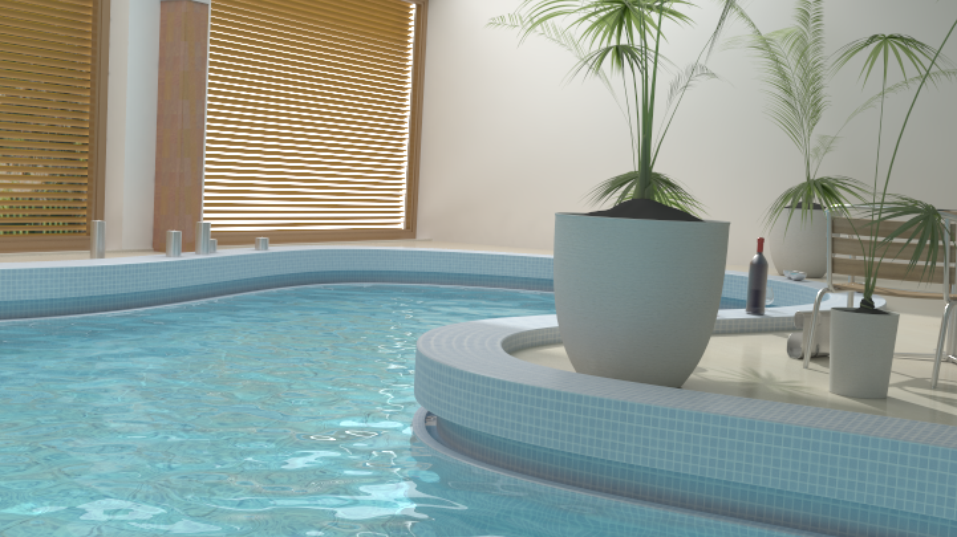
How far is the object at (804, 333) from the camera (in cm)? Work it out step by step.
Opposite edges: (801, 311), (801, 359)
Real size ≈ 23.0 cm
Size in pixels = 359 - 311 = 48 px
Focal length ≈ 1180 px
Depth = focal length × real size / size in pixels = 1180 × 23.0 / 48 = 565.4 cm
